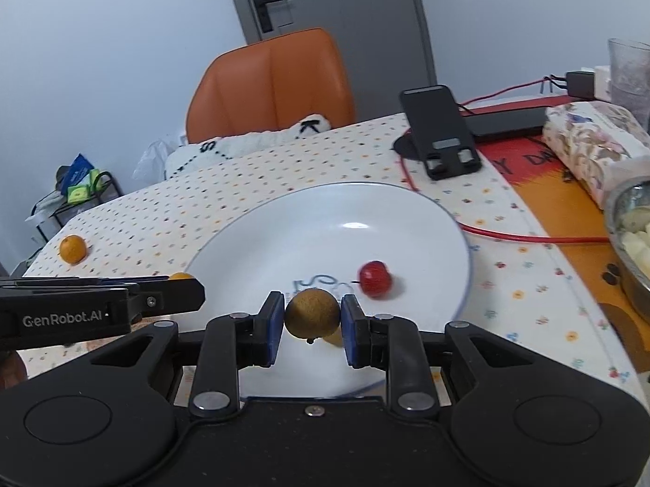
How wide must the gripper open to fit around the dark red fruit at (x=375, y=280)?

21 mm

Give me the depth of the white plate at (x=313, y=236).

299 mm

Tell me which of the dark red fruit at (x=375, y=280) and the round brownish-green fruit at (x=313, y=314) sits nearer to the lens.

the round brownish-green fruit

